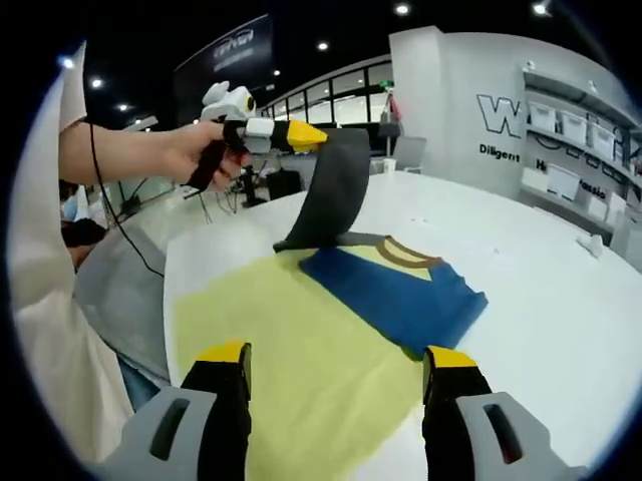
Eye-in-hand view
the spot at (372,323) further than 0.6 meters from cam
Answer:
no
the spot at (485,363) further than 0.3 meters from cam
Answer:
no
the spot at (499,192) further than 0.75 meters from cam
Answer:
yes
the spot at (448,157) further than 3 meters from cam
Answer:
no
